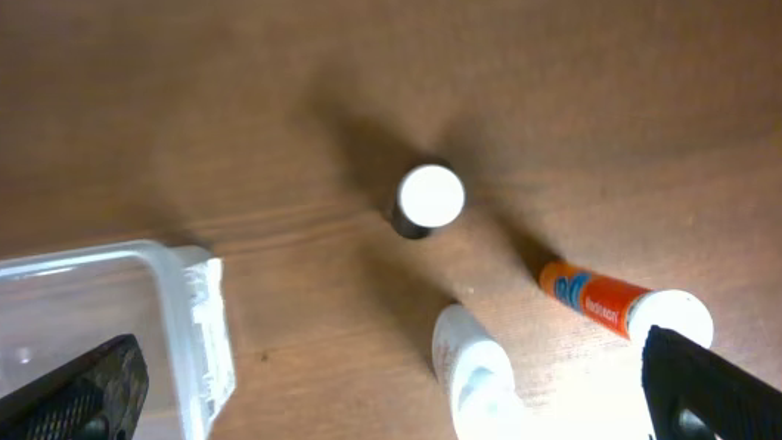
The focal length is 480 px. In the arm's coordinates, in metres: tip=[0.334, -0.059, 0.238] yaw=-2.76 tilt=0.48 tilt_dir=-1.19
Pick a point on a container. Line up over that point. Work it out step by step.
Container: pixel (6, 318)
Where the gripper would land: (375, 254)
Error right in the image ≈ -0.265 m
Error up in the image ≈ -0.048 m
Image right, in the arm's axes = (cos(yaw), sin(yaw)) = (cos(-2.76), sin(-2.76)) = (-0.928, -0.372)
Image up, in the arm's axes = (-sin(yaw), cos(yaw)) = (0.372, -0.928)
Move = error right × image right + error up × image up = -0.265 × (-0.928, -0.372) + (-0.048) × (0.372, -0.928) = (0.228, 0.143) m
Target = tip + move = (0.334, -0.059) + (0.228, 0.143) = (0.562, 0.084) m
Length of the move = √(0.228² + 0.143²) = 0.269 m
Already lined up (within 0.02 m)? 0.269 ≥ 0.02, so no
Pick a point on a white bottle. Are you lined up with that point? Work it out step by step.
White bottle: pixel (492, 421)
Where the gripper would land: (375, 254)
Error right in the image ≈ 0.054 m
Error up in the image ≈ -0.067 m
Image right, in the arm's axes = (cos(yaw), sin(yaw)) = (cos(-2.76), sin(-2.76)) = (-0.928, -0.372)
Image up, in the arm's axes = (-sin(yaw), cos(yaw)) = (0.372, -0.928)
Move = error right × image right + error up × image up = 0.054 × (-0.928, -0.372) + (-0.067) × (0.372, -0.928) = (-0.075, 0.042) m
Target = tip + move = (0.334, -0.059) + (-0.075, 0.042) = (0.259, -0.017) m
Length of the move = √((-0.075)² + 0.042²) = 0.086 m
Lined up (within 0.02 m)? 0.086 ≥ 0.02, so no
